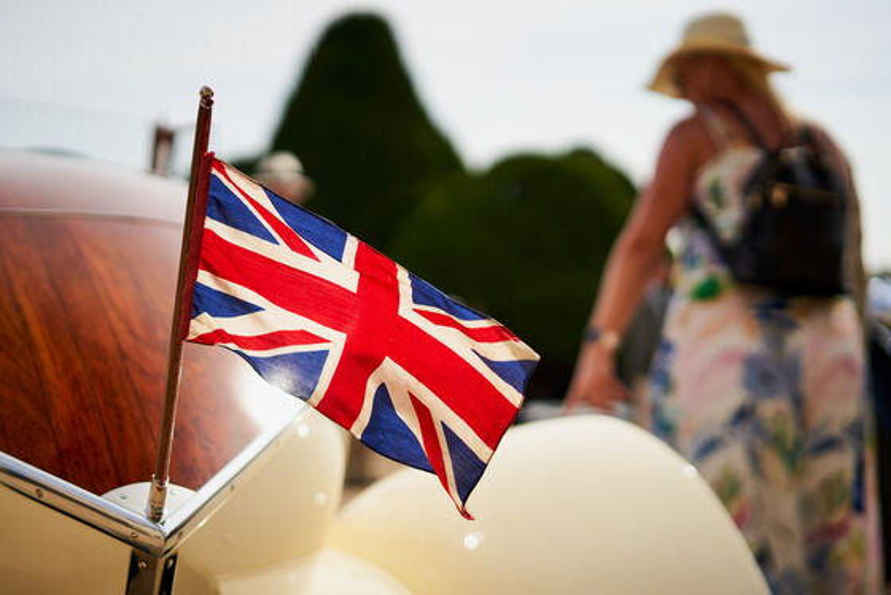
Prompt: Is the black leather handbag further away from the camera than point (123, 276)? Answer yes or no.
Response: yes

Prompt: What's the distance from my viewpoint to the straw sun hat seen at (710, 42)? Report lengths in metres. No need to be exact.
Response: 2.5

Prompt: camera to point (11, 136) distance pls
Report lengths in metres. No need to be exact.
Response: 2.0

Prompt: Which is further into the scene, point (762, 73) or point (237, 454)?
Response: point (762, 73)

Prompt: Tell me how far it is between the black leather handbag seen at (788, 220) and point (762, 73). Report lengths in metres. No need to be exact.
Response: 0.3

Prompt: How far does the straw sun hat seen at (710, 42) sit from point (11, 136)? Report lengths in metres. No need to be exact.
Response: 1.4

